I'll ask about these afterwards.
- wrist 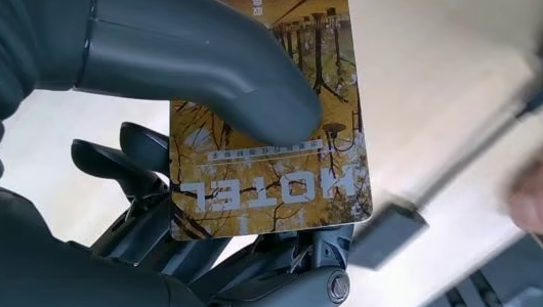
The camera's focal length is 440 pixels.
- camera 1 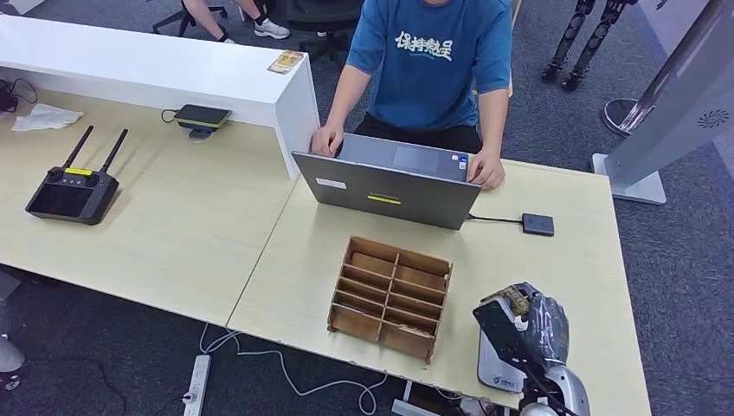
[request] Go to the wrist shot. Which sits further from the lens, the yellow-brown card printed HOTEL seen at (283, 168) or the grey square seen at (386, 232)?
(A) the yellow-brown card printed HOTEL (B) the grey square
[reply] B
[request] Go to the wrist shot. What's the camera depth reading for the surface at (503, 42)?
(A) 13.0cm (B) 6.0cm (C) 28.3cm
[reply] C
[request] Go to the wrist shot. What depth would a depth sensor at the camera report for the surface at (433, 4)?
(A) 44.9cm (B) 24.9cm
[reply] B
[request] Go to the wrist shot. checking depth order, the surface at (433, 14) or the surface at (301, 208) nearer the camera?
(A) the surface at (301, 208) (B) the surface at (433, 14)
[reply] A
